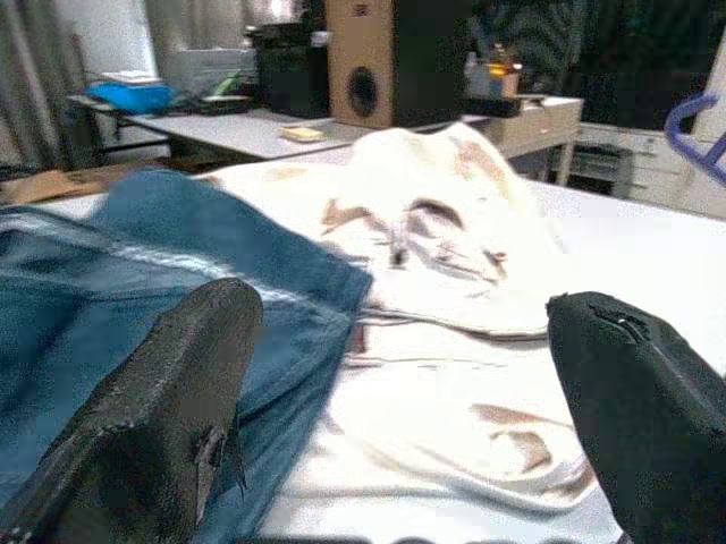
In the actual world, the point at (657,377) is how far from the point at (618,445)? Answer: 16 mm
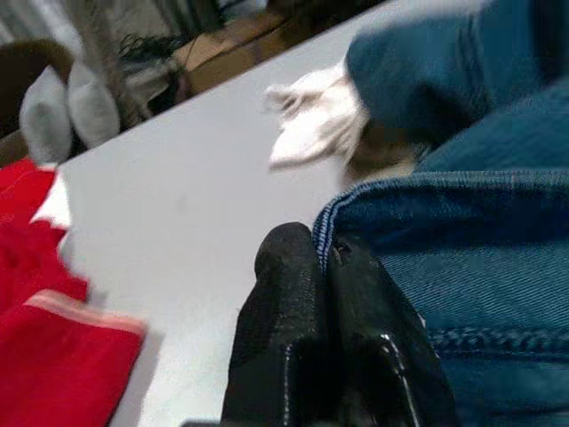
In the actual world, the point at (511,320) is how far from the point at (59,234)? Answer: 333 mm
